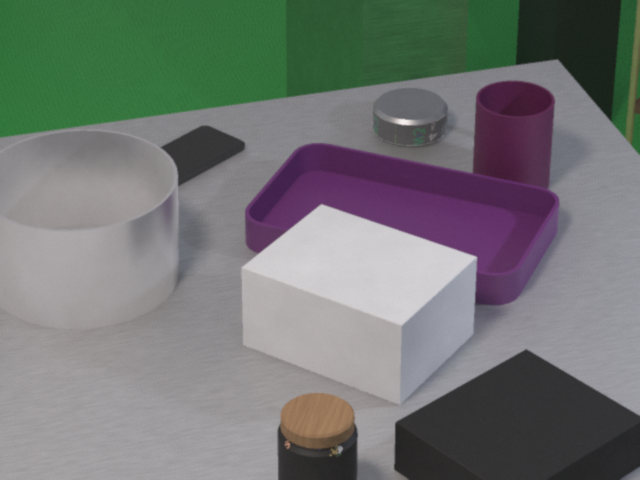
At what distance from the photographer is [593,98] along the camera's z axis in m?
4.109

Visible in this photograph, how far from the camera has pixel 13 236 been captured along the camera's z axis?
6.655 feet

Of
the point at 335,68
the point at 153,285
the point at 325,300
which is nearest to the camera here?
the point at 325,300

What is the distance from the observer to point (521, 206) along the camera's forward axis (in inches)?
88.50

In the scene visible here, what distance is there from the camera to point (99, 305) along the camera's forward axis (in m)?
2.058

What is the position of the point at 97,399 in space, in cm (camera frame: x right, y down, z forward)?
(-20.8, 14.9, 197.1)

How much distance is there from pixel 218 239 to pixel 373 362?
0.319 meters

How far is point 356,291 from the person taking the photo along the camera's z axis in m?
1.962

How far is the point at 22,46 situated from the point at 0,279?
2.429 metres

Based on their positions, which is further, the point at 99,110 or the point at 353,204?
the point at 99,110

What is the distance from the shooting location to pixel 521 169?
7.398 feet

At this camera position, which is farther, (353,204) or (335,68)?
(335,68)

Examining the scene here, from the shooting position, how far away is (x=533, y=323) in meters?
2.078

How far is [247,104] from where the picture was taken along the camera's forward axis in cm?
246.1

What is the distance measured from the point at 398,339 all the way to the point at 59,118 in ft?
7.720

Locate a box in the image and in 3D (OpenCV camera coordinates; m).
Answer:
[359, 302], at (0.037, 0.058, 1.946)

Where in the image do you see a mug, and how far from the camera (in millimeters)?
(514, 132), 2230 millimeters

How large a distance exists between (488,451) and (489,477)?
3.6cm

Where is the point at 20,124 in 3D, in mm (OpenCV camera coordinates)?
(-592, -228, 4158)
